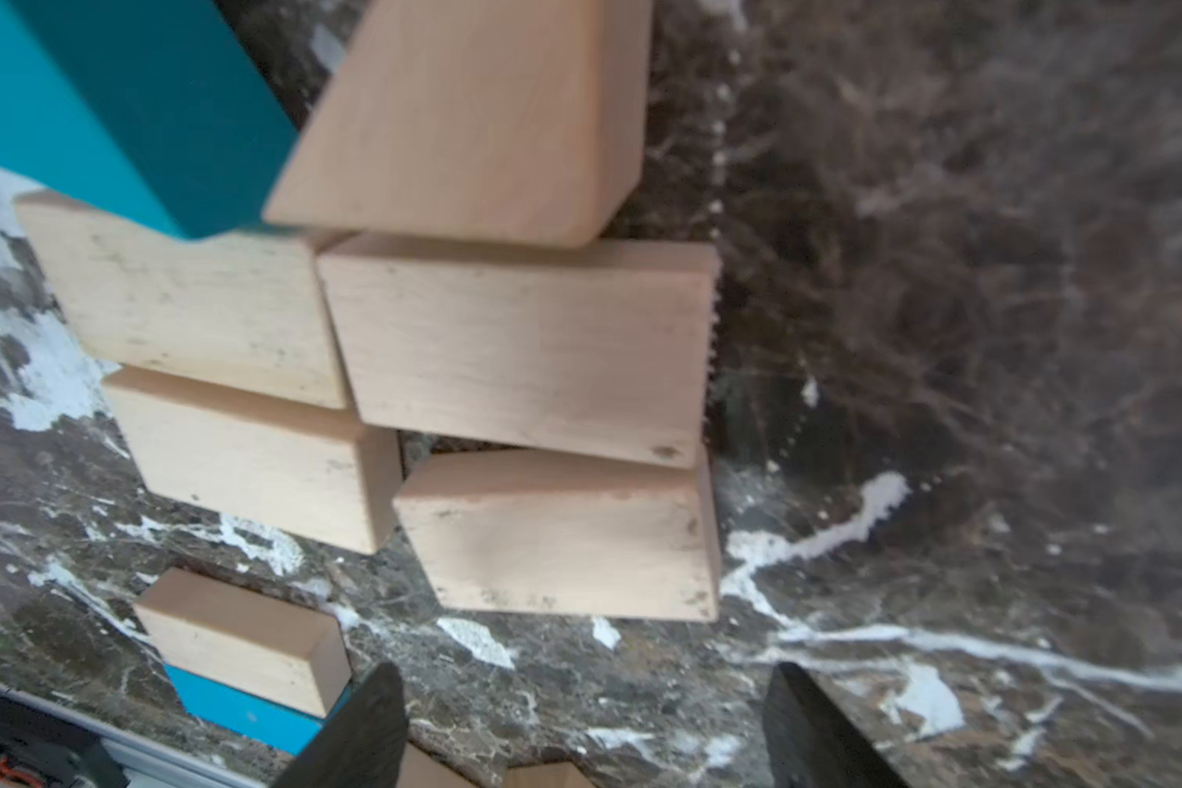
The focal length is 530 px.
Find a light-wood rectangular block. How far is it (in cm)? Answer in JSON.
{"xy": [538, 532], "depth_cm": 9.7}
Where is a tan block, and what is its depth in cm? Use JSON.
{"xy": [225, 633], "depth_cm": 15.0}
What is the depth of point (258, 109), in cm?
8.0
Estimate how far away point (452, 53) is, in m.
0.049
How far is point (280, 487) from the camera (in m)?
0.113
